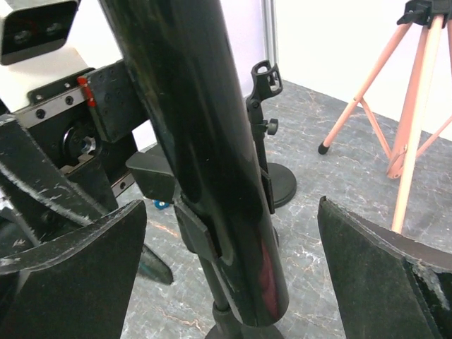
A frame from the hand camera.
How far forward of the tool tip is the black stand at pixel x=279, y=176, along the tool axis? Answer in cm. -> about 27.2cm
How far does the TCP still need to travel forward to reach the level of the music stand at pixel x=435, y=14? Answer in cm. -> about 26.6cm
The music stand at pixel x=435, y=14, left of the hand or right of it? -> right
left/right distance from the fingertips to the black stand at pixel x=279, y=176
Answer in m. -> right 0.084m
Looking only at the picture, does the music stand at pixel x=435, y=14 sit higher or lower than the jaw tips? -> higher
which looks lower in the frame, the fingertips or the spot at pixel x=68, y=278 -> the spot at pixel x=68, y=278
